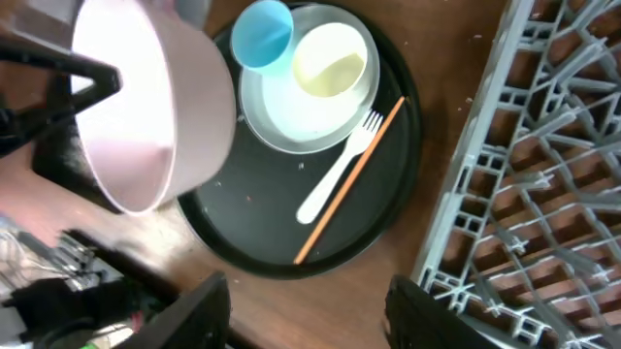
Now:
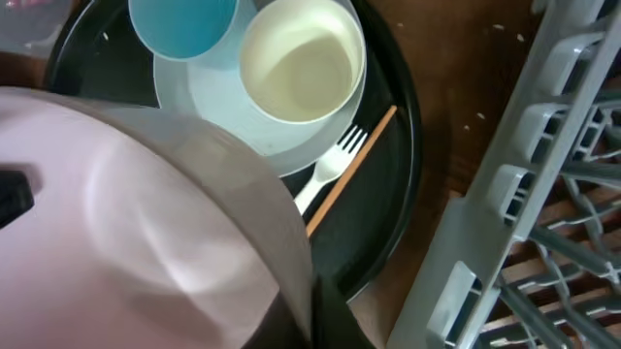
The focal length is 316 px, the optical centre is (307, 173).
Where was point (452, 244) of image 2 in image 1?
[444, 188]
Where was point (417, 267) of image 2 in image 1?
[427, 220]
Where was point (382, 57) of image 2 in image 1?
[392, 64]
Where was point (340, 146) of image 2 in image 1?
[364, 128]
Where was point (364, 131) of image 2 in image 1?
[381, 115]
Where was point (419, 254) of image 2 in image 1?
[428, 209]
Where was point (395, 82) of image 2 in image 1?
[402, 80]
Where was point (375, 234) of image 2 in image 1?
[392, 193]
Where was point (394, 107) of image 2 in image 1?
[403, 97]
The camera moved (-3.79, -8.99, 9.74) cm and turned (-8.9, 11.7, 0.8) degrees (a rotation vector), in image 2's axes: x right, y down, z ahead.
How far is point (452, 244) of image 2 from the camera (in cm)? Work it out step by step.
In image 1: (444, 188)
Lens distortion: small
Corrected for the turn = (444, 188) rotated by (8.9, -11.7, -0.8) degrees = (373, 138)
Shift in y = 138 - 244 = -106 px
Pixels from centre = 138 - 173 = -35 px
Depth = (focal length · move down - pixels from centre · move ahead) / shift = (316 · (-8.99) - (-35) · 9.74) / (-106) = (-2840.84 - (-340.9)) / (-106) = -2499.94 / (-106) = 23.6 cm
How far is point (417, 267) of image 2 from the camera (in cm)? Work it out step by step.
In image 1: (427, 220)
Lens distortion: small
Corrected for the turn = (427, 220) rotated by (8.9, -11.7, -0.8) degrees = (357, 168)
Shift in y = 168 - 267 = -99 px
Pixels from centre = 168 - 173 = -5 px
Depth = (focal length · move down - pixels from centre · move ahead) / shift = (316 · (-8.99) - (-5) · 9.74) / (-99) = (-2840.84 - (-48.7)) / (-99) = -2792.14 / (-99) = 28.2 cm
